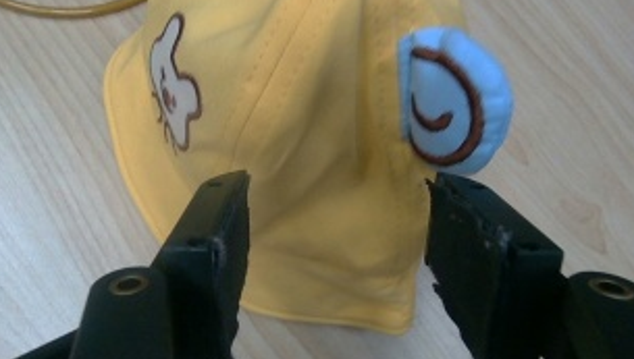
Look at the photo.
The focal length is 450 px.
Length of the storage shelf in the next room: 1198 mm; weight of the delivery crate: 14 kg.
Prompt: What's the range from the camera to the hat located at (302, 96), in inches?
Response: roughly 5.1 in

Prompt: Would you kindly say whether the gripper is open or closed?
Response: The gripper is open, with its two fingers spread apart.

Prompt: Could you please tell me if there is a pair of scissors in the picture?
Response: No, there isn't.

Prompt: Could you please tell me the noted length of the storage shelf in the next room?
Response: The storage shelf's noted length is 1198 mm.

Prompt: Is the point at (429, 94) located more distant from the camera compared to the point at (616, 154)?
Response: no

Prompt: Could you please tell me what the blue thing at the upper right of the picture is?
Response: It is a padded, rounded blue fabric piece with a dark brown spiral on it.

